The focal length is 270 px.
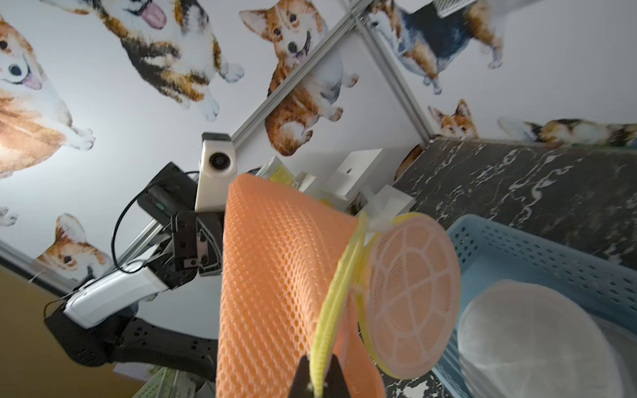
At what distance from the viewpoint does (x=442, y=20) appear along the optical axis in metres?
0.58

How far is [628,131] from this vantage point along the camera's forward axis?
1.457 feet

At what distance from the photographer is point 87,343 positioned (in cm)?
44.4

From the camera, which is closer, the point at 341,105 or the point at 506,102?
the point at 506,102

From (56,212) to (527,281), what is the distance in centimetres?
101.6

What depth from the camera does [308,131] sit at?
802 millimetres

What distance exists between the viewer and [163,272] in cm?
41.0

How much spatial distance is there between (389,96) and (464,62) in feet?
0.85

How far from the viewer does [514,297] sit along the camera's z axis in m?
0.32

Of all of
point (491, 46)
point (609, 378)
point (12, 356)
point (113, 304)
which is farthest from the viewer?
point (12, 356)

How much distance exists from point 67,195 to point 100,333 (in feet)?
1.29

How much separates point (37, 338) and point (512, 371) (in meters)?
1.26

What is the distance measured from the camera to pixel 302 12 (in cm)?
72.8

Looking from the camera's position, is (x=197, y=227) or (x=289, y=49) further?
(x=289, y=49)

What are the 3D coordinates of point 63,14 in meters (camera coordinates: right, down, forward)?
(-0.546, -0.367, 0.598)

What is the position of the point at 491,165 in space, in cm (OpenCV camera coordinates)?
(40.0, -7.0, 61.8)

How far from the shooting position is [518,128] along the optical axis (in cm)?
61.3

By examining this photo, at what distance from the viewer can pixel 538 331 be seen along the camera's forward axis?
0.30 m

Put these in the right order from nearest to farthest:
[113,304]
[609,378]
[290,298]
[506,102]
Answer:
[290,298]
[609,378]
[113,304]
[506,102]

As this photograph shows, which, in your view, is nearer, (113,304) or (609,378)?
(609,378)

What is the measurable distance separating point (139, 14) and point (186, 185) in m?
0.52

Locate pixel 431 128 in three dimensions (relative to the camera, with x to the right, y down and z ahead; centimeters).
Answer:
(36.8, -21.1, 88.2)

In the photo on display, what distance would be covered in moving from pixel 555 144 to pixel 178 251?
72.0 cm
